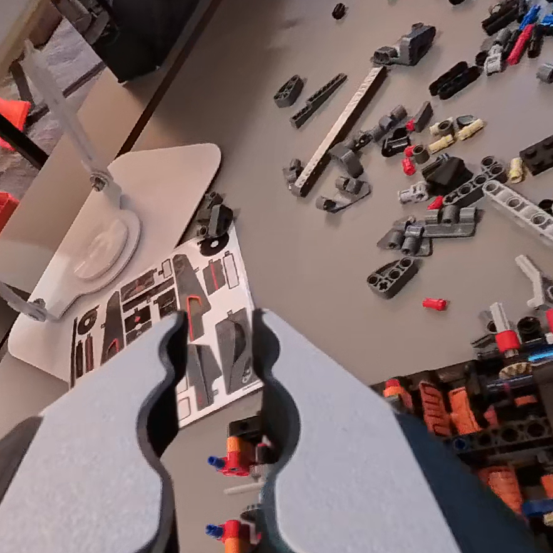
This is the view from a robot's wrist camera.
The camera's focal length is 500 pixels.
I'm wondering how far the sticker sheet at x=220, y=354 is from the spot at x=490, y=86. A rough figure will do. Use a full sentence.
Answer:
As the crow flies, the spot at x=490, y=86 to the sticker sheet at x=220, y=354 is 21 cm.
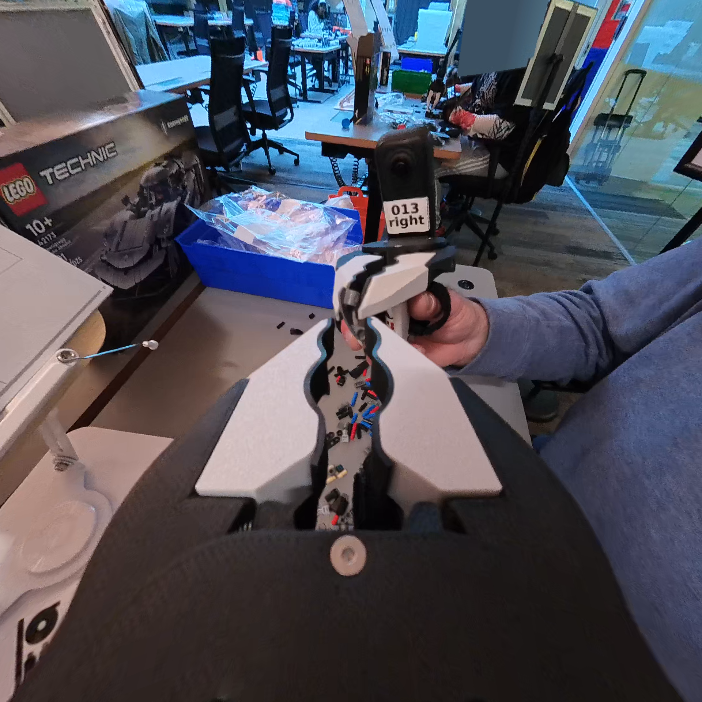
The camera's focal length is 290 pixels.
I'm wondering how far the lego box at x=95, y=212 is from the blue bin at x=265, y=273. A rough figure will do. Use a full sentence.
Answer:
As the crow flies, the blue bin at x=265, y=273 to the lego box at x=95, y=212 is 23 cm.
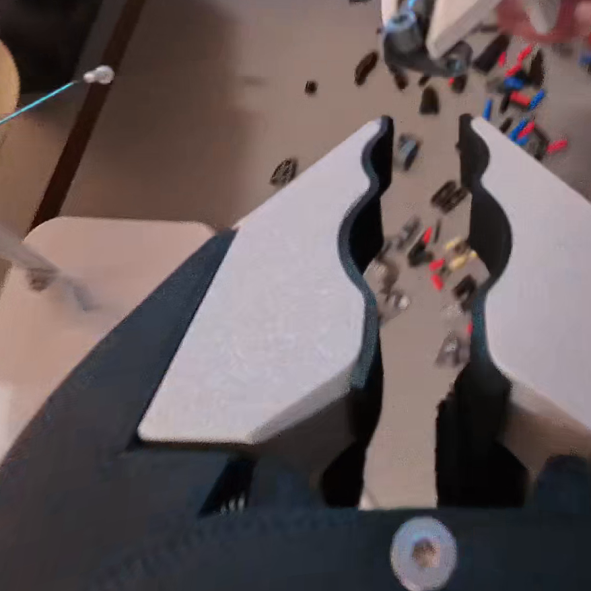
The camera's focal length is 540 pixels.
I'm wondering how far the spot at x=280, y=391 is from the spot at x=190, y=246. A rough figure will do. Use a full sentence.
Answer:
As the crow flies, the spot at x=190, y=246 to the spot at x=280, y=391 is 37 cm.
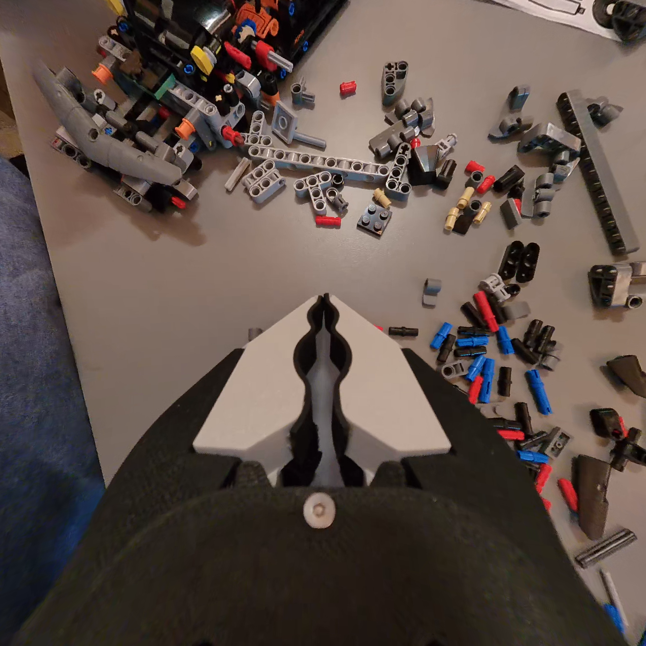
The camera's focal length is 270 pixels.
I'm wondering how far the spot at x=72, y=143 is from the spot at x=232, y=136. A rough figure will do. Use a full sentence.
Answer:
As the crow flies, the spot at x=232, y=136 to the spot at x=72, y=143 is 9 cm.
